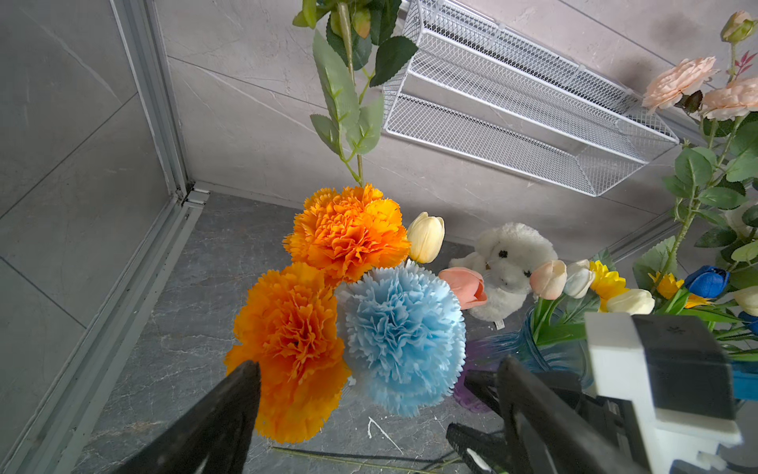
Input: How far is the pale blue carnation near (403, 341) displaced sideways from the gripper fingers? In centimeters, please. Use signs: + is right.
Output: 1.2
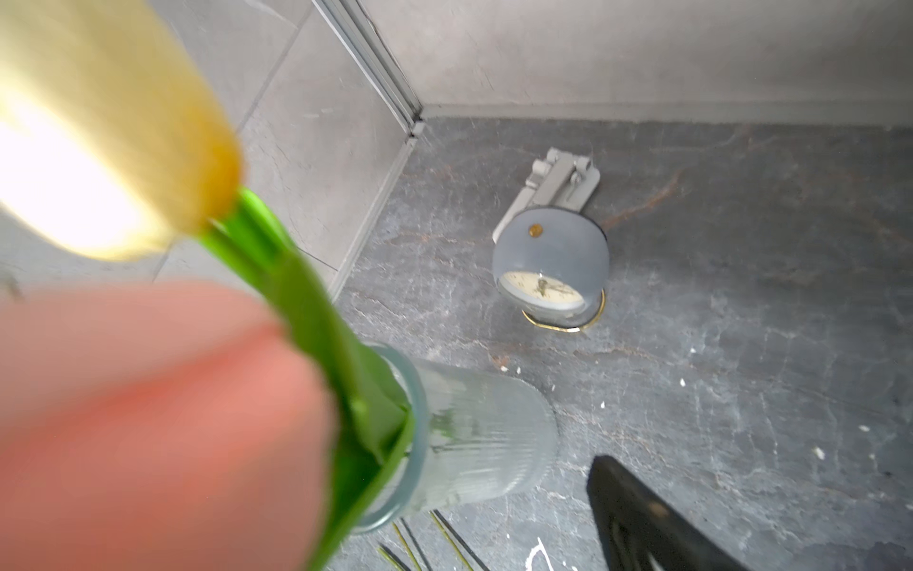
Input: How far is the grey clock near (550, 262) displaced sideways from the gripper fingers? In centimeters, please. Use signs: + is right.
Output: 7.3
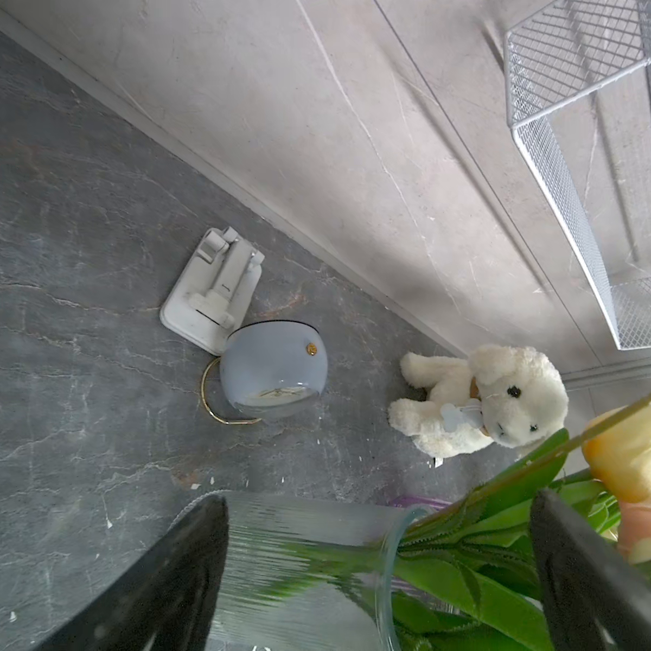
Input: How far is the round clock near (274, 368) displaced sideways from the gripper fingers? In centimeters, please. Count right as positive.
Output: -8.1
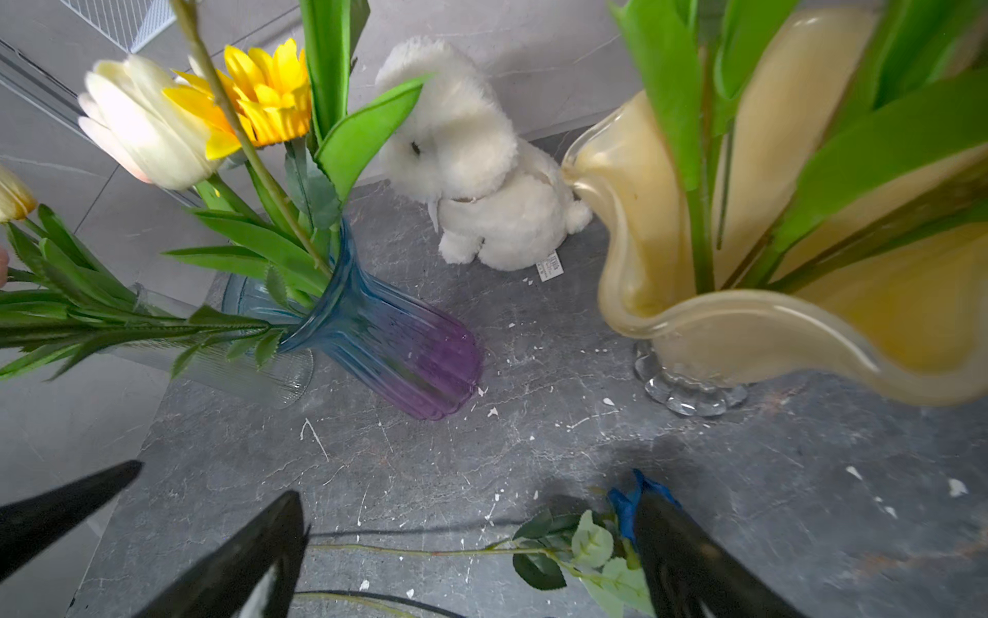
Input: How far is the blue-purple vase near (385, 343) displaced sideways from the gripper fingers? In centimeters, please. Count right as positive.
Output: -7.0
